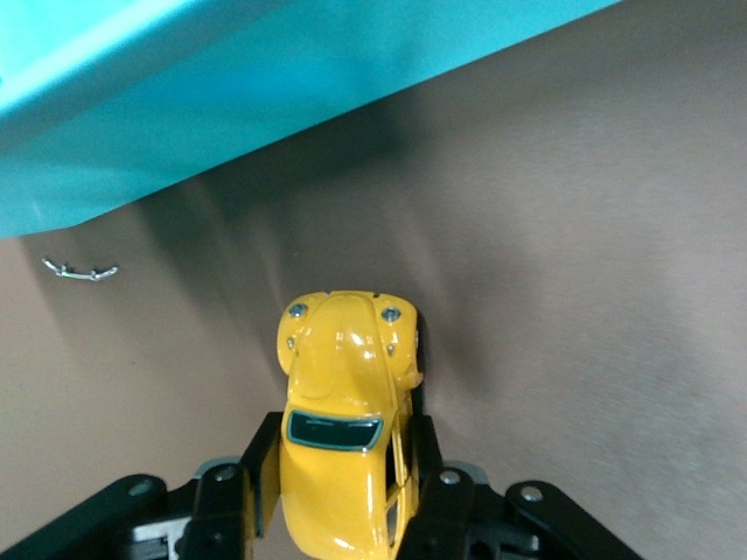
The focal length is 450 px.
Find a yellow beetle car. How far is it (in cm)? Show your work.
Position in the image: (346, 343)
Edge pixels: (281, 427), (407, 424)
Apparent size = √((407 - 281)² + (427 - 424)²) = 126 px
Physical size ≈ 3.9 cm
Depth = focal length × physical size / apparent size = 450 × 3.9 / 126 = 13.9 cm
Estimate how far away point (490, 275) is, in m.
0.15
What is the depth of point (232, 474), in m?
0.12
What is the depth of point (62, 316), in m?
0.21
